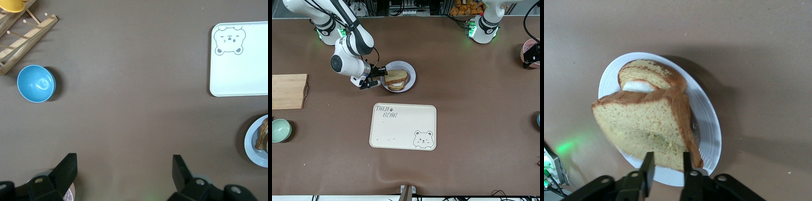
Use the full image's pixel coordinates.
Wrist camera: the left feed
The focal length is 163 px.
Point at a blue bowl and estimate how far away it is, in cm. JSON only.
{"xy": [36, 83], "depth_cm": 61.5}
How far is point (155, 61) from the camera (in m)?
0.613
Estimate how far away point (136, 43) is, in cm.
60.4
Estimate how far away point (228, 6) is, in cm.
58.0
